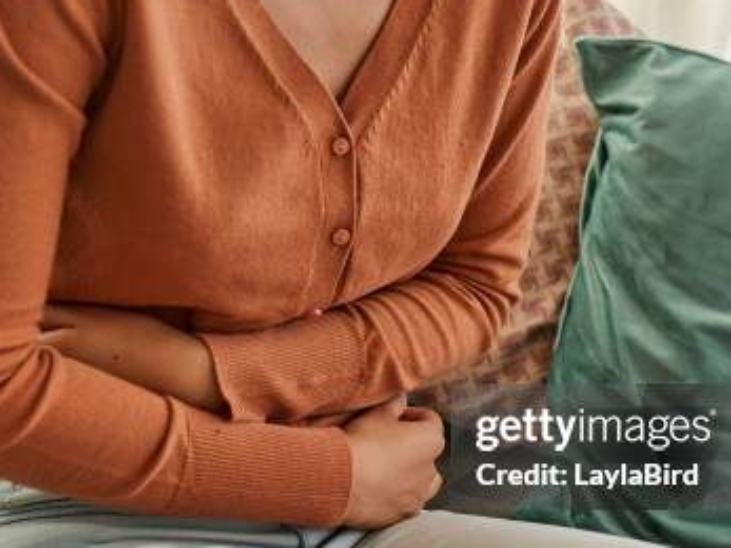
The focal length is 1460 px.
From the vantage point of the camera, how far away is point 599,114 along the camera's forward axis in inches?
68.2

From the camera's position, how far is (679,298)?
1564mm

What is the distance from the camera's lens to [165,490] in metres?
0.97

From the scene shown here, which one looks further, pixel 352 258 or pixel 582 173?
pixel 582 173

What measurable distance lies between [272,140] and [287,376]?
7.0 inches

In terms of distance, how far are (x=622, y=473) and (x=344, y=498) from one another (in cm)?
59

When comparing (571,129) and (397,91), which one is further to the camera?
(571,129)

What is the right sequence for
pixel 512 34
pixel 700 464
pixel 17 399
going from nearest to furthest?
pixel 17 399
pixel 512 34
pixel 700 464

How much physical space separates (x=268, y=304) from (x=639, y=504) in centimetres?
62

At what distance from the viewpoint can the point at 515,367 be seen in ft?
5.46

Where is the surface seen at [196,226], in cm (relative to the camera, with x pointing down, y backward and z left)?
(-3, -99, 11)

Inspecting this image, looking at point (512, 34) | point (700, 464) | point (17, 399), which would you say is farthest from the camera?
point (700, 464)

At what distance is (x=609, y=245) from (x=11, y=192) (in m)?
0.89

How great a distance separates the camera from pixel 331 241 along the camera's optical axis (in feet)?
3.48

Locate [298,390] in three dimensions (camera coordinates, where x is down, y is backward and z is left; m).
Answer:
(0.09, -1.08, 0.05)

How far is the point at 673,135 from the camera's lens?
1.62 metres

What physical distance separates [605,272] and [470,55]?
560 mm

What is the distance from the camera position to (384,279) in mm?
1140

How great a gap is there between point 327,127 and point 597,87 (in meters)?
0.76

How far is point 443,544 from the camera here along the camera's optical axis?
1.09m

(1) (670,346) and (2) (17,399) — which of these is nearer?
(2) (17,399)

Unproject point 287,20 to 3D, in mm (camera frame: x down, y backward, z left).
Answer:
(-179, -1035, 55)

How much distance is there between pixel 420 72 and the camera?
1.10 meters
